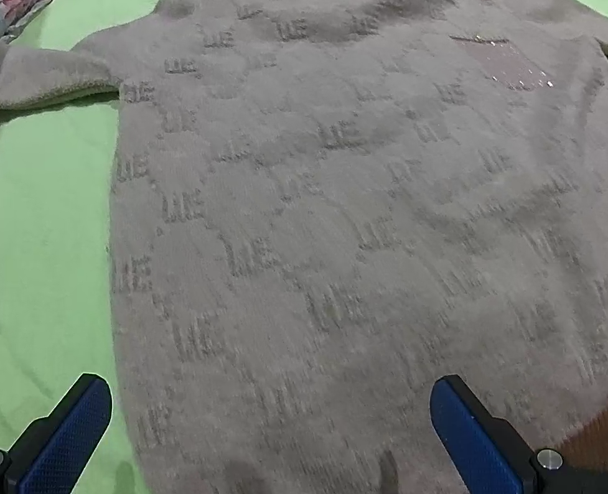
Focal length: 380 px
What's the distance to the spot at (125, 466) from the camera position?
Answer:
approximately 15.2 cm
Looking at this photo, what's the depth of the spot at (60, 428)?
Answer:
approximately 7.1 cm
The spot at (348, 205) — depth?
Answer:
approximately 18.8 cm
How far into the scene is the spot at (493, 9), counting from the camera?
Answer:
approximately 34.2 cm
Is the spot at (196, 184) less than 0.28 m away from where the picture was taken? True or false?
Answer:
true
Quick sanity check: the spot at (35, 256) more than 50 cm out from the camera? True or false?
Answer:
false
